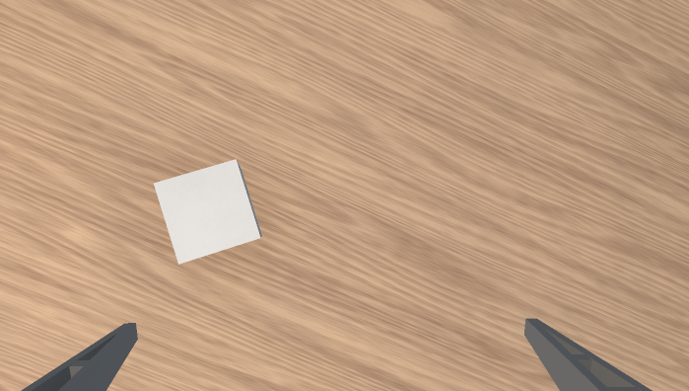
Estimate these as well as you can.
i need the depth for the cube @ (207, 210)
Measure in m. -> Around 0.217 m.
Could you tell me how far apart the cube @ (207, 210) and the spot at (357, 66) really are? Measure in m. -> Approximately 0.123 m.
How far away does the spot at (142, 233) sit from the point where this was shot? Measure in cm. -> I'd estimate 24.9 cm.
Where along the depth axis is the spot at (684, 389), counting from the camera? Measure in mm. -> I'd estimate 295 mm.
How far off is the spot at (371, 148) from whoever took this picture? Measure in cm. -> It's roughly 27.2 cm from the lens.
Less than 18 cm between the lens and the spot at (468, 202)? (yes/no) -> No.
